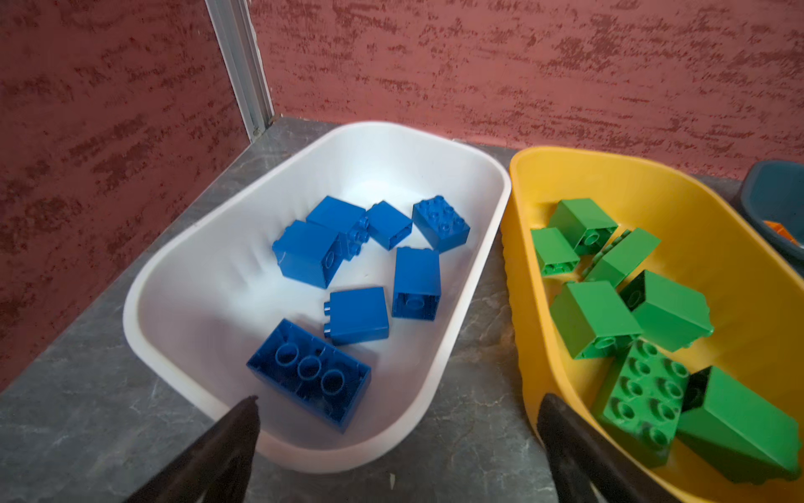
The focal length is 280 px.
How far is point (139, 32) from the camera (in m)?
0.267
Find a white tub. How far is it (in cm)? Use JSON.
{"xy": [210, 297], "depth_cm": 18.9}
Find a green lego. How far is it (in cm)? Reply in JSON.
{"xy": [640, 397], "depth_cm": 16.0}
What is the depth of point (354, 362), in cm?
16.5
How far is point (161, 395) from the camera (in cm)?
17.0
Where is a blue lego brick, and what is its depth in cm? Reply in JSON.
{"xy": [417, 276], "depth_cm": 19.6}
